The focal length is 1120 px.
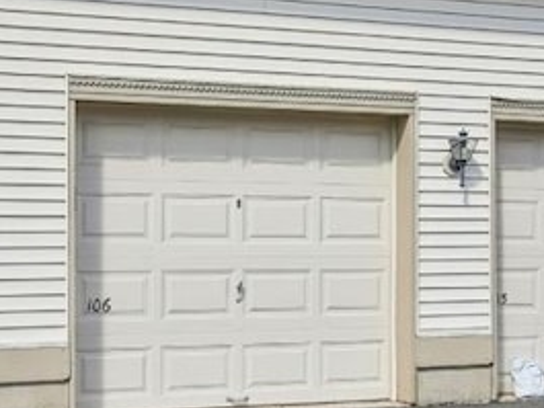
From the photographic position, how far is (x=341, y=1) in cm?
825

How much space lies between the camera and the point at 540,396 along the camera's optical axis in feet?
28.8

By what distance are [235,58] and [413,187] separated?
5.42ft

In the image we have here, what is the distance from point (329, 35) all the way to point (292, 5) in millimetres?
360

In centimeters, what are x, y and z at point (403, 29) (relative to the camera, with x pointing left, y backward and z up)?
(-98, -840, 130)

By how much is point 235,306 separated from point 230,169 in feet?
3.29

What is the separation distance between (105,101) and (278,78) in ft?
4.16

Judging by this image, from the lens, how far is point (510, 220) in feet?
29.1

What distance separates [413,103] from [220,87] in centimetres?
150

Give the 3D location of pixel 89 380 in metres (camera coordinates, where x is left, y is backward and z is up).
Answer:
(1.28, -7.80, -1.23)

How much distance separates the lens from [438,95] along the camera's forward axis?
27.8ft

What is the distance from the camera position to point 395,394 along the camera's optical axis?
850 cm

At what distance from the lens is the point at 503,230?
29.0ft

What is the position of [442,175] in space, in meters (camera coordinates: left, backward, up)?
(-1.28, -8.46, 0.22)

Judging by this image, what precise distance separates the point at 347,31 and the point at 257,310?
2.16 meters

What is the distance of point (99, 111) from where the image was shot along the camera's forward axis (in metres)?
7.83

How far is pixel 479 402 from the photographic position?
8.53 meters

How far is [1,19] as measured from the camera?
7.43 metres
